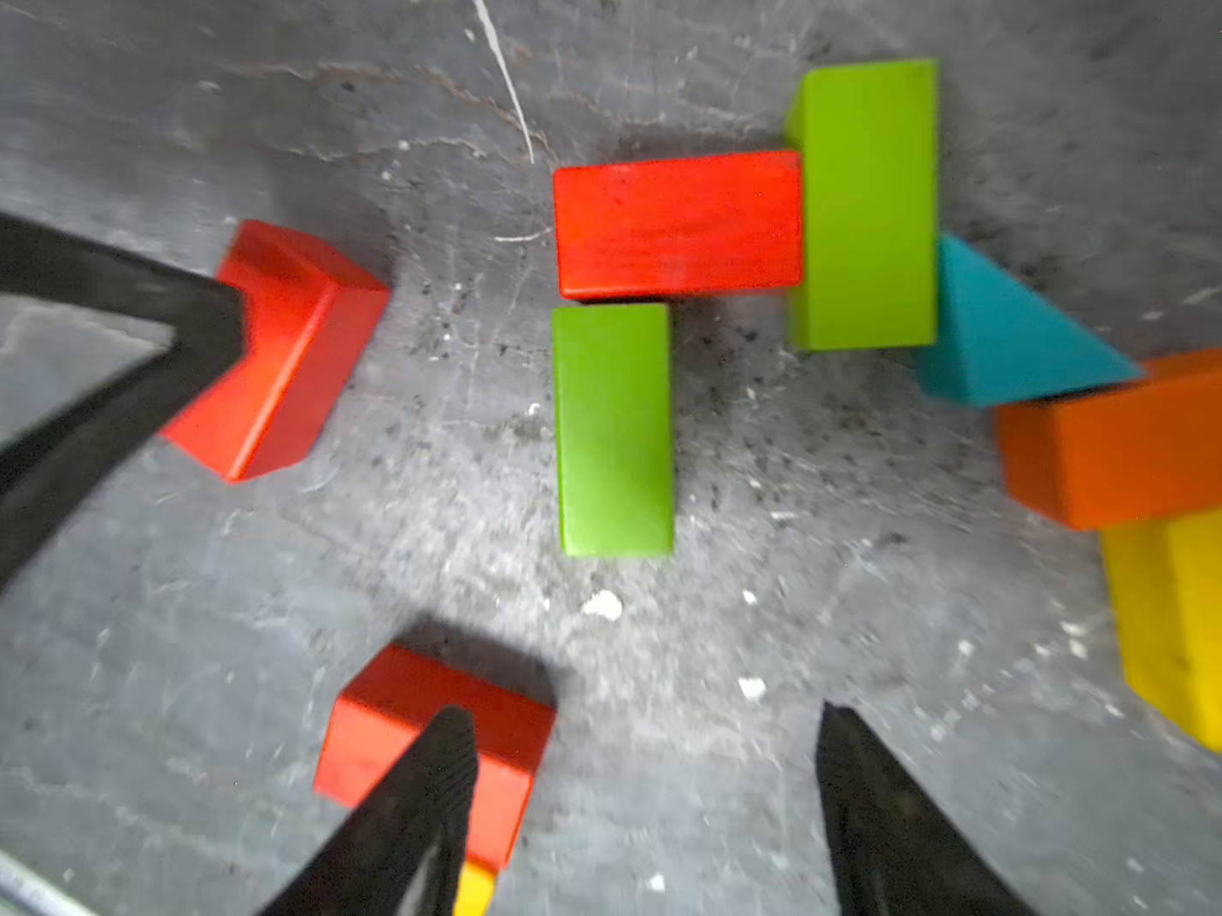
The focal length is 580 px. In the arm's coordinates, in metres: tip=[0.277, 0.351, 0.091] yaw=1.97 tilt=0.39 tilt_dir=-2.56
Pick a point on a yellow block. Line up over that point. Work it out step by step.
Yellow block: at (1211, 601)
Going straight down, the gripper lands at: (681, 557)
Offset right in the image ≈ 0.129 m
Offset up in the image ≈ 0.004 m
Image right, in the arm's axes = (cos(yaw), sin(yaw)) = (cos(1.97), sin(1.97)) = (-0.389, 0.921)
Image up, in the arm's axes = (-sin(yaw), cos(yaw)) = (-0.921, -0.389)
Move = offset right * image right + offset up * image up = 0.129 * (-0.389, 0.921) + 0.004 * (-0.921, -0.389) = (-0.054, 0.117) m
Target = tip + move = (0.277, 0.351) + (-0.054, 0.117) = (0.223, 0.468) m
Length of the move = sqrt((-0.054)^2 + 0.117^2) = 0.129 m
Lined up before the move (within 0.02 m)? 0.129 >= 0.02, so no
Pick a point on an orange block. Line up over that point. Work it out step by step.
Orange block: at (1217, 433)
Going straight down, the gripper lands at: (681, 557)
Offset right in the image ≈ 0.125 m
Offset up in the image ≈ 0.043 m
Image right, in the arm's axes = (cos(yaw), sin(yaw)) = (cos(1.97), sin(1.97)) = (-0.389, 0.921)
Image up, in the arm's axes = (-sin(yaw), cos(yaw)) = (-0.921, -0.389)
Move = offset right * image right + offset up * image up = 0.125 * (-0.389, 0.921) + 0.043 * (-0.921, -0.389) = (-0.088, 0.098) m
Target = tip + move = (0.277, 0.351) + (-0.088, 0.098) = (0.189, 0.449) m
Length of the move = sqrt((-0.088)^2 + 0.098^2) = 0.132 m
Lined up before the move (within 0.02 m)? 0.132 >= 0.02, so no
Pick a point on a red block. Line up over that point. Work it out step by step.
Red block: at (693, 226)
Going straight down, the gripper lands at: (681, 557)
Offset right in the image ≈ 0.003 m
Offset up in the image ≈ 0.087 m
Image right, in the arm's axes = (cos(yaw), sin(yaw)) = (cos(1.97), sin(1.97)) = (-0.389, 0.921)
Image up, in the arm's axes = (-sin(yaw), cos(yaw)) = (-0.921, -0.389)
Move = offset right * image right + offset up * image up = 0.003 * (-0.389, 0.921) + 0.087 * (-0.921, -0.389) = (-0.081, -0.031) m
Target = tip + move = (0.277, 0.351) + (-0.081, -0.031) = (0.196, 0.320) m
Length of the move = sqrt((-0.081)^2 + (-0.031)^2) = 0.087 m
Lined up before the move (within 0.02 m)? 0.087 >= 0.02, so no
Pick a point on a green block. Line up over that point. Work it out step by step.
Green block: at (864, 120)
Going straight down, the gripper lands at: (681, 557)
Offset right in the image ≈ 0.041 m
Offset up in the image ≈ 0.108 m
Image right, in the arm's axes = (cos(yaw), sin(yaw)) = (cos(1.97), sin(1.97)) = (-0.389, 0.921)
Image up, in the arm's axes = (-sin(yaw), cos(yaw)) = (-0.921, -0.389)
Move = offset right * image right + offset up * image up = 0.041 * (-0.389, 0.921) + 0.108 * (-0.921, -0.389) = (-0.115, -0.004) m
Target = tip + move = (0.277, 0.351) + (-0.115, -0.004) = (0.162, 0.347) m
Length of the move = sqrt((-0.115)^2 + (-0.004)^2) = 0.115 m
Lined up before the move (within 0.02 m)? 0.115 >= 0.02, so no
